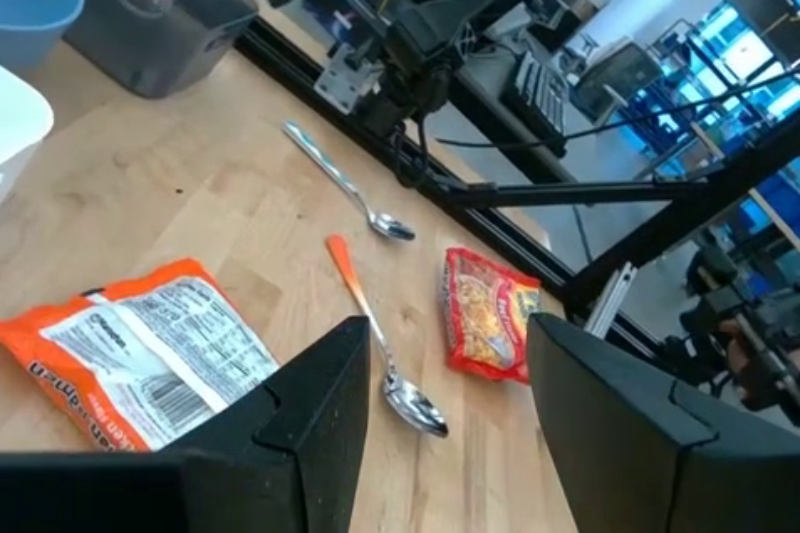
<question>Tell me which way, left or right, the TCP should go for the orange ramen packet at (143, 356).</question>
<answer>Left</answer>
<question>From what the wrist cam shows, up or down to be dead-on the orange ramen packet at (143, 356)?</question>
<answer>Down</answer>
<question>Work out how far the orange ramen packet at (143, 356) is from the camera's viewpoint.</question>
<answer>27.2 centimeters</answer>
